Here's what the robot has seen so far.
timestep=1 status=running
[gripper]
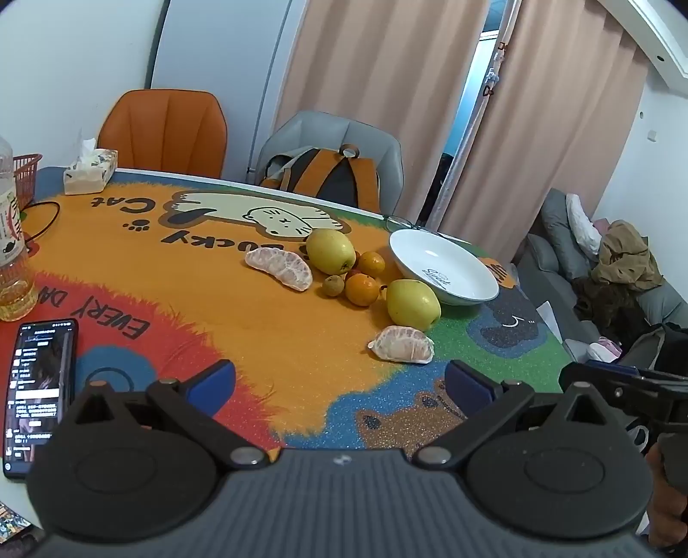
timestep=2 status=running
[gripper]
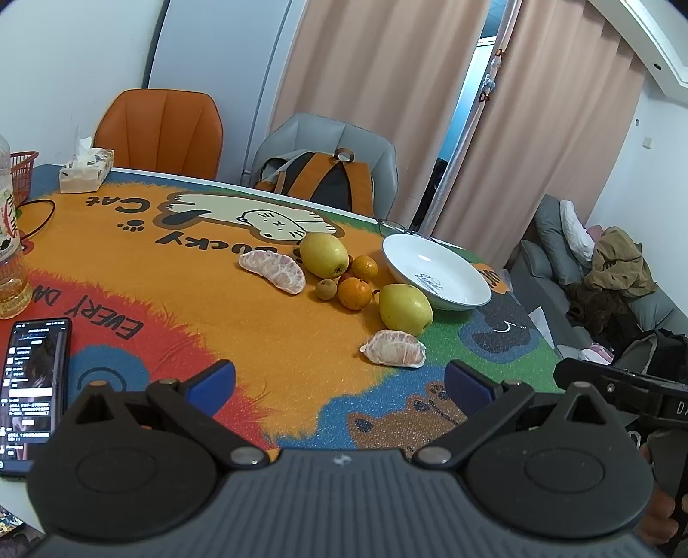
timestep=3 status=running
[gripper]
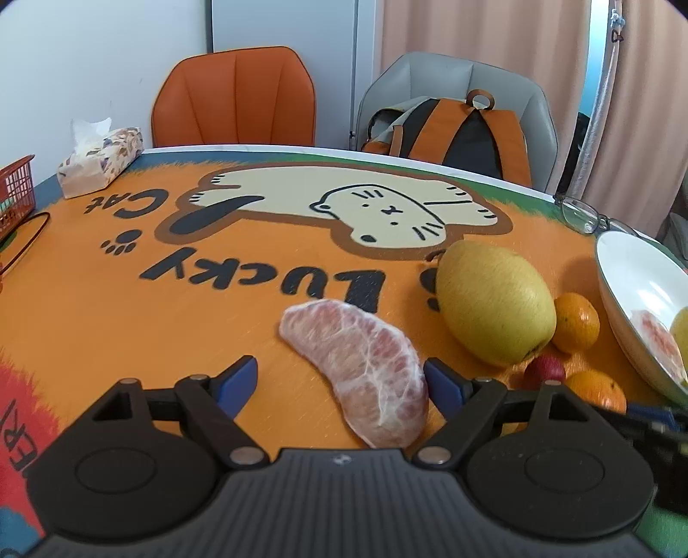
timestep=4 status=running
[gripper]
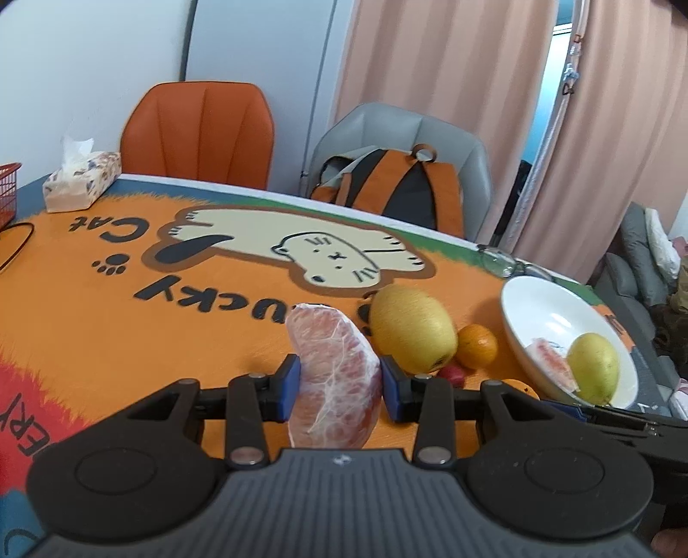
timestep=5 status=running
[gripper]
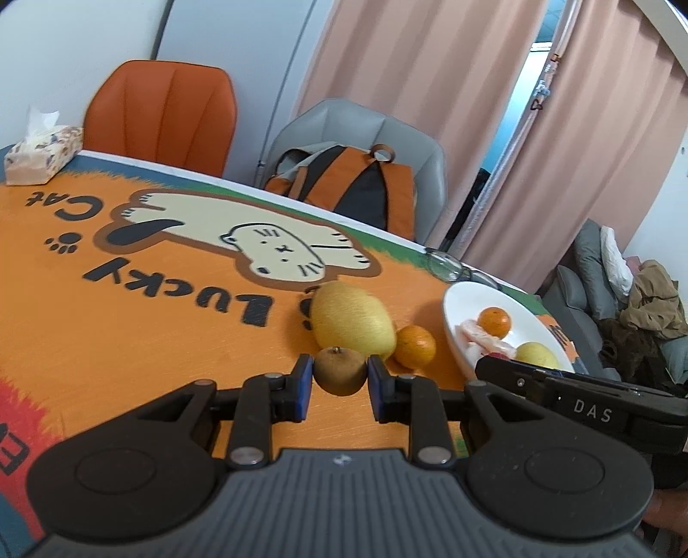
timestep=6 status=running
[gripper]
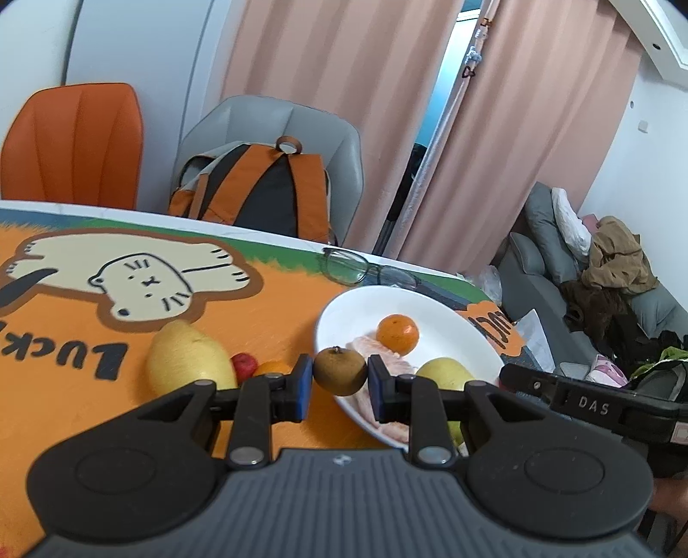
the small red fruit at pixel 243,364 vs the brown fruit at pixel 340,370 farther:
small red fruit
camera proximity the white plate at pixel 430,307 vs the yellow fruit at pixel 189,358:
yellow fruit
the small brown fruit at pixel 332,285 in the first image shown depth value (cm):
39.9
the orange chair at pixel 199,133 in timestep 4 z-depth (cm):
83.9
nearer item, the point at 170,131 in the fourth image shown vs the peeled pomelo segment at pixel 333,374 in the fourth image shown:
peeled pomelo segment at pixel 333,374 in the fourth image shown
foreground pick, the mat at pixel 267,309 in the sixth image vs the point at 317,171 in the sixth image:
mat at pixel 267,309 in the sixth image
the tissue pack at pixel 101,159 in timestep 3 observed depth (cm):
30.6
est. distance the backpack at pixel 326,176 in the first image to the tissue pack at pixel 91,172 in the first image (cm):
63.8
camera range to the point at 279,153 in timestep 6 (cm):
68.4
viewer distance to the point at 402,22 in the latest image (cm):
105.7
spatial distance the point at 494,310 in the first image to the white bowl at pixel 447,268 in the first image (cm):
11.7
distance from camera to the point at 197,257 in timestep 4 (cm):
31.5
